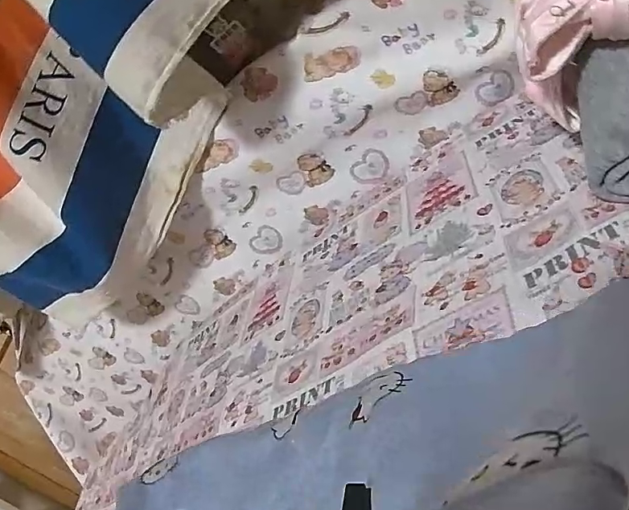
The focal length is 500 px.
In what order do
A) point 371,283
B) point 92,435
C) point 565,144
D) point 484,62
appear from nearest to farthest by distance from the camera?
point 565,144 < point 371,283 < point 484,62 < point 92,435

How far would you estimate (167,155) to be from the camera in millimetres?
428

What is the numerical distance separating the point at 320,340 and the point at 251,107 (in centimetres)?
21.2

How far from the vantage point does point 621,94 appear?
17.9 cm

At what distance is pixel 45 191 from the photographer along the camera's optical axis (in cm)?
38.0

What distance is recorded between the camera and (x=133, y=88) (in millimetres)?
311

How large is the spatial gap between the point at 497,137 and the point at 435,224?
88mm

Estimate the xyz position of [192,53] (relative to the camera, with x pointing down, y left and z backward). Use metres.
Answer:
(-0.178, 0.107, -0.396)

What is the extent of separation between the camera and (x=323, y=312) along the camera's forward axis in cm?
33.9

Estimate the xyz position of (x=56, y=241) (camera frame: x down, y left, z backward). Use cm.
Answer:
(-2.5, 24.4, -42.4)

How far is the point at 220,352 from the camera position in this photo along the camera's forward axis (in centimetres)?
43.2

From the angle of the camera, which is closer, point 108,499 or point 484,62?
point 484,62

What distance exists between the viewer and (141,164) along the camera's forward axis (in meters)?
0.42

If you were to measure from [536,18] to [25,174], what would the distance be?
1.262 feet

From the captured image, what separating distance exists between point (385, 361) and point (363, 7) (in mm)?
276

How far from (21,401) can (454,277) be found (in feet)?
3.77

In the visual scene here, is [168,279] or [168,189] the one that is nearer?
[168,189]

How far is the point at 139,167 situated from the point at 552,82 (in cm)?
34.1

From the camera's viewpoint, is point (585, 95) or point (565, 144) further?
point (565, 144)

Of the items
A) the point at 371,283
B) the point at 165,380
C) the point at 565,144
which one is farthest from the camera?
the point at 165,380

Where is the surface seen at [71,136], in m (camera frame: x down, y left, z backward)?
(-0.111, 0.207, -0.380)

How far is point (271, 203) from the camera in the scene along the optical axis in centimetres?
47.4

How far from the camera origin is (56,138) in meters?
0.37
